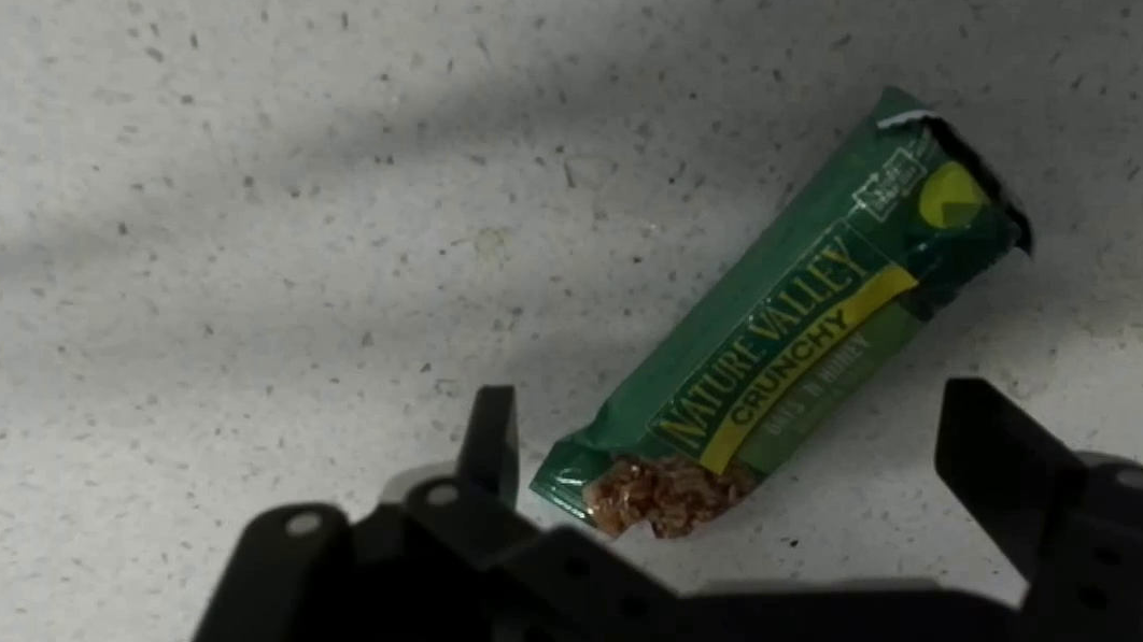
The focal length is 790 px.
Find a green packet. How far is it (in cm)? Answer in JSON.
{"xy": [904, 217], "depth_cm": 16.4}
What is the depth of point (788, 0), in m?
0.164
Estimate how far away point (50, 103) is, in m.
0.160
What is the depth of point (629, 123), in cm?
17.3
